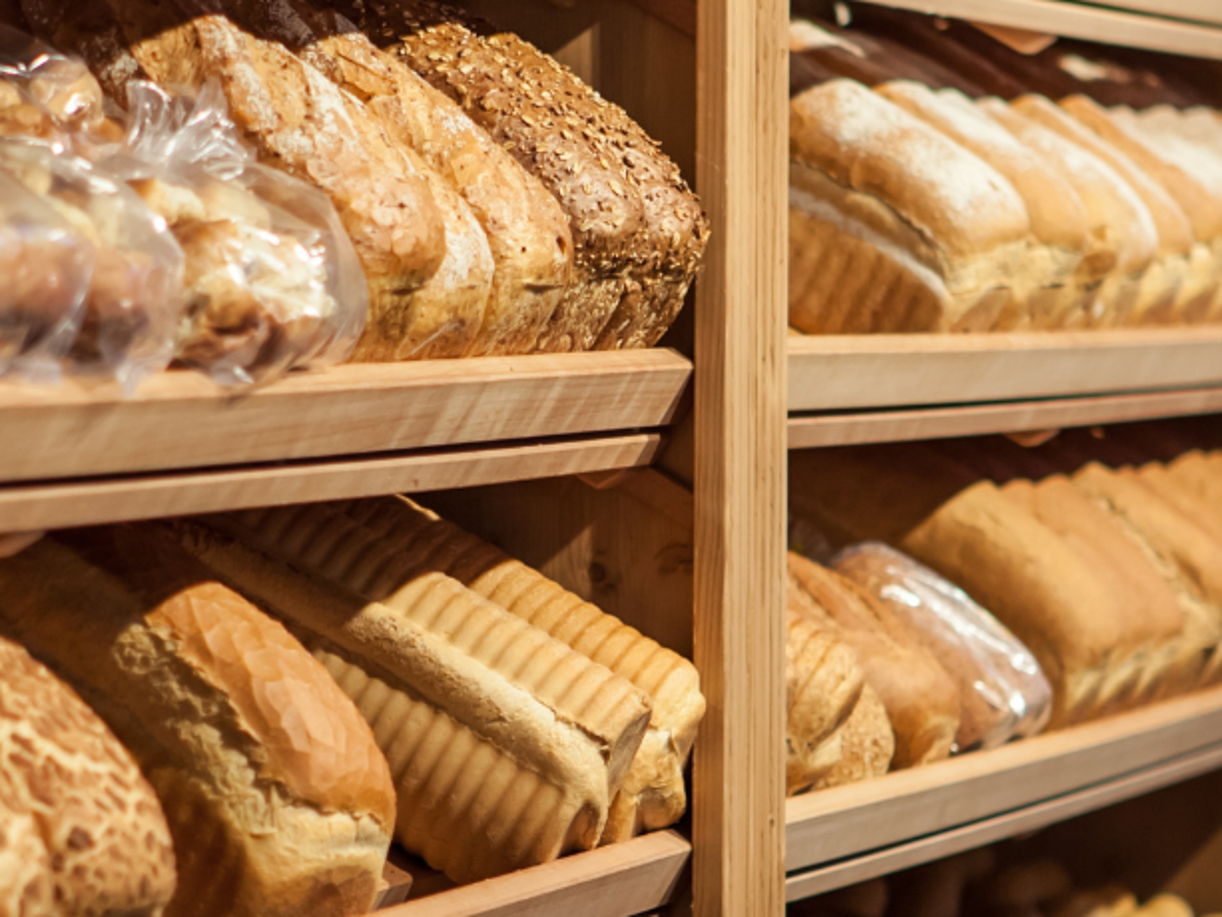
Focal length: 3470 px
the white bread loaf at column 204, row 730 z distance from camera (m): 1.57
